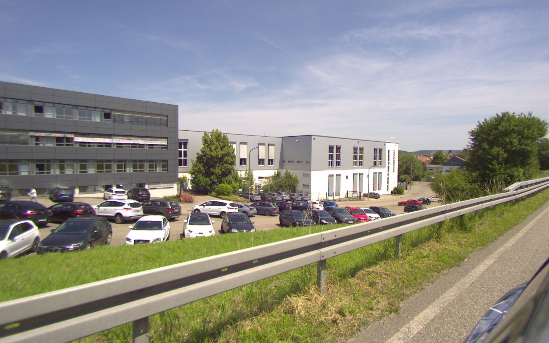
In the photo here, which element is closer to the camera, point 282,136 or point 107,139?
point 107,139

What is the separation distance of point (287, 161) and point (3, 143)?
51896 mm

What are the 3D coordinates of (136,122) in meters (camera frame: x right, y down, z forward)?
(-23.09, -7.51, 48.77)

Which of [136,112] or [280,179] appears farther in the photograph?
[280,179]

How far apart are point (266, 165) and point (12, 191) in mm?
46355

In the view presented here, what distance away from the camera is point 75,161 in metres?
35.5

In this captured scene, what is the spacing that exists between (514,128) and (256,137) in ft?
150

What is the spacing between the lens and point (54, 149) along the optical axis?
33.9 metres

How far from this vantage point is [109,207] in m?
21.5

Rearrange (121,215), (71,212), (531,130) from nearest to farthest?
(71,212) < (121,215) < (531,130)

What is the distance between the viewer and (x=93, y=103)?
36348 millimetres

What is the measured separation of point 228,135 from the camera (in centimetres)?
6137

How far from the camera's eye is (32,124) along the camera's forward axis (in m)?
32.4

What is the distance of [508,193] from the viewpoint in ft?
31.7

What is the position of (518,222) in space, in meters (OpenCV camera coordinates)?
(6.89, 1.45, 7.90)

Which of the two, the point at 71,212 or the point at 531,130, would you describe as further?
the point at 531,130

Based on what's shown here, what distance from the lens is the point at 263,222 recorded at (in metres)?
26.3

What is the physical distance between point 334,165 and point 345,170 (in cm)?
490

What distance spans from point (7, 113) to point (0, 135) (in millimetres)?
2449

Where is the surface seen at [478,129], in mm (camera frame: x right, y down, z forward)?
(31076, -5592, 42473)

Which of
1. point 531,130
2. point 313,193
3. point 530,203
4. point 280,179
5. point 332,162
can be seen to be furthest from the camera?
point 332,162

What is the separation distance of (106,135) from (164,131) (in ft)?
25.6

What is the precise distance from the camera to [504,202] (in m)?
10.6
